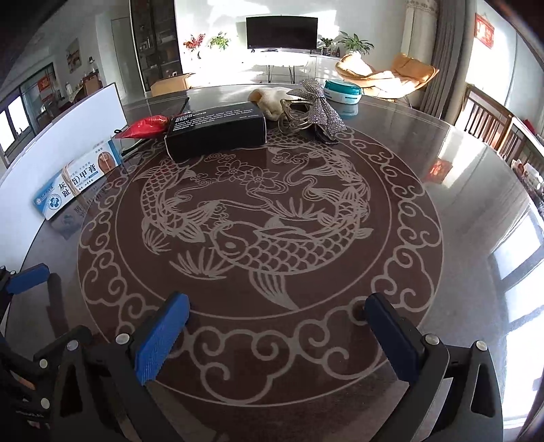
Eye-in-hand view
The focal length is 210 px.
* **pixel (169, 250) camera distance:** 134 mm
* **sensor-to-pixel (211, 372) distance:** 89 mm
* **pixel (233, 292) distance from lens:** 117 mm
* **farther one between pixel (317, 398) and pixel (185, 117):** Pixel (185, 117)
* **camera-to-pixel (326, 180) distance:** 176 mm
* **point-to-point distance pixel (233, 292)–pixel (185, 117):** 198 mm
